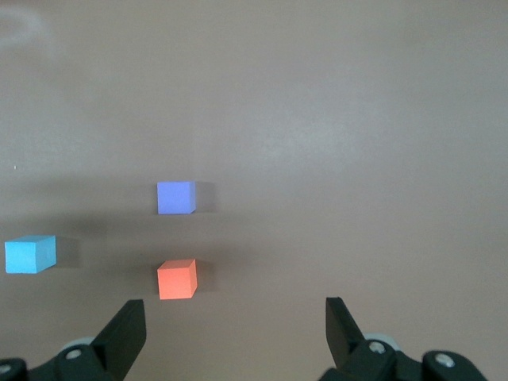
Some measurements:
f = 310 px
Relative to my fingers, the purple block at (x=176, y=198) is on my left.
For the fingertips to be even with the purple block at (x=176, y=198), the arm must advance 41.4 cm.
